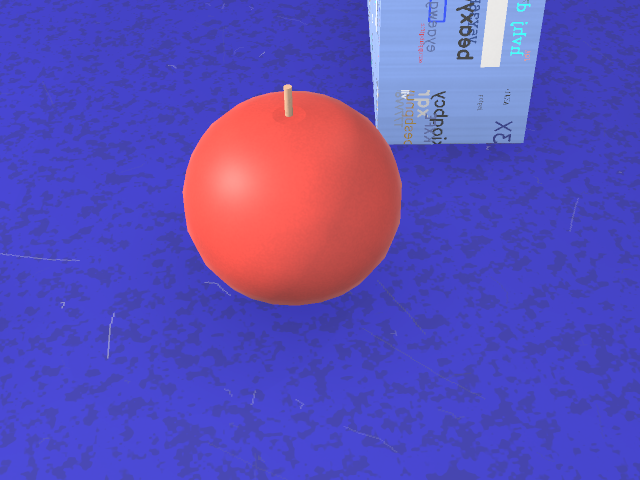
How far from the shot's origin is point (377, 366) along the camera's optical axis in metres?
0.302

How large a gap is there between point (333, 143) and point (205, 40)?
195 millimetres

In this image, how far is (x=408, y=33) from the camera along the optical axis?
355 mm

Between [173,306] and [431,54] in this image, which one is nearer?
[173,306]

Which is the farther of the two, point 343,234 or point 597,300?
point 597,300

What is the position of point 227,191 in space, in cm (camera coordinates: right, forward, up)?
(-2.8, 28.2, 1.5)

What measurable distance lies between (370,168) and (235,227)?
0.149 ft

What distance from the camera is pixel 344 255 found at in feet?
0.941

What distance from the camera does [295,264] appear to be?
28.4 centimetres

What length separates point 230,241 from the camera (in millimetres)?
285

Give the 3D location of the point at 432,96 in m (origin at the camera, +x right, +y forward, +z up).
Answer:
(0.045, 0.374, 0.057)

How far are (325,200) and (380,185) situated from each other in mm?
21

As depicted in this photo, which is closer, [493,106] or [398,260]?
[398,260]

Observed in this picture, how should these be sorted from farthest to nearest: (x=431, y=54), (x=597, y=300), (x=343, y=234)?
1. (x=431, y=54)
2. (x=597, y=300)
3. (x=343, y=234)

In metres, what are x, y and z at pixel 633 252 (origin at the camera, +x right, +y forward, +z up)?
(0.114, 0.339, -0.005)

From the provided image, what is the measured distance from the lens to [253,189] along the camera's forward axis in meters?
0.279

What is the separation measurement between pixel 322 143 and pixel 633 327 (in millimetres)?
123

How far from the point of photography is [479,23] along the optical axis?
352 mm

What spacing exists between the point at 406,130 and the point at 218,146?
118mm

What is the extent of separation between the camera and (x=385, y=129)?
385 mm

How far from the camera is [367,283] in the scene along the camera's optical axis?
12.99 inches

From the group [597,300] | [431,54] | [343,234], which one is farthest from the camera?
[431,54]

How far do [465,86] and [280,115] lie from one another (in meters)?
0.109
